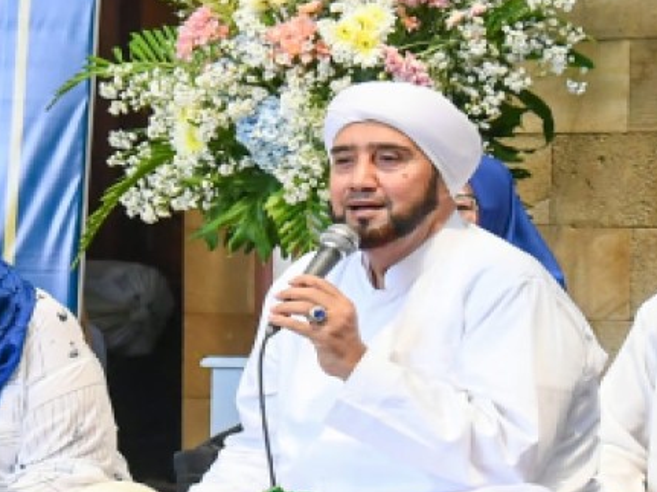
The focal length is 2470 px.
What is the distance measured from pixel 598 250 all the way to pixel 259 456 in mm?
2153

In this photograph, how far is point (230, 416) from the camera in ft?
22.6

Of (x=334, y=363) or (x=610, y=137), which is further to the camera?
(x=610, y=137)

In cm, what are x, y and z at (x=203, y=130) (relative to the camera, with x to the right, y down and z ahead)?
(-30, -28, 603)

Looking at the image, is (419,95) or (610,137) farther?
(610,137)

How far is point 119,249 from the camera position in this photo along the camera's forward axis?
31.2ft

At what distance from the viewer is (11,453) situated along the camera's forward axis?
5.10 m

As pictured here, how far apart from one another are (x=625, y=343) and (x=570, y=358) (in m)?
1.29

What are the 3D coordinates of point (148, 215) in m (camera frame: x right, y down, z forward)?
(-0.46, -0.08, 6.28)

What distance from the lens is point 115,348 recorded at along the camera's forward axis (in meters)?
8.95

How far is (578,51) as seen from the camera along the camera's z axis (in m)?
6.74

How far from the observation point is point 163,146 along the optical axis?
638 cm

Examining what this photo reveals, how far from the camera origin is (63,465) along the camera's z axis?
16.7 ft

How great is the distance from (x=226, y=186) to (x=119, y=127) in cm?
341

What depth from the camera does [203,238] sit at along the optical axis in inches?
259

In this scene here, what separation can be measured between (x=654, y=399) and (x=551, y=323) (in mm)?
1160

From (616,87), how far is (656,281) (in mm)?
534

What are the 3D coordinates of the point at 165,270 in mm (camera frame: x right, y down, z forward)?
(-626, 94, 9485)

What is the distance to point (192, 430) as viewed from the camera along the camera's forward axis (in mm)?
7797

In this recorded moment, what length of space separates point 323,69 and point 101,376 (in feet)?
3.24
